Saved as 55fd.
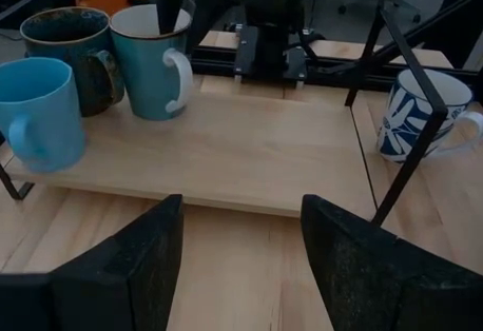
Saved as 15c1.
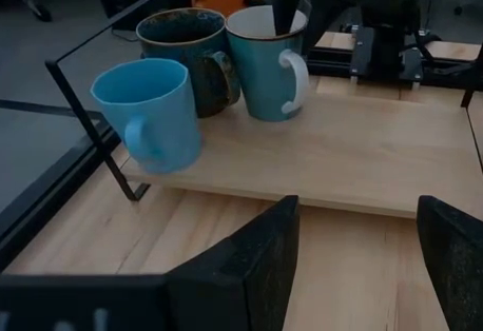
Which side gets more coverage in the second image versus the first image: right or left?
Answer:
left
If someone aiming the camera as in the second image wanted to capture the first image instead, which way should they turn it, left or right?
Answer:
right
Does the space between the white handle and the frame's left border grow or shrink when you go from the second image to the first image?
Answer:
shrink
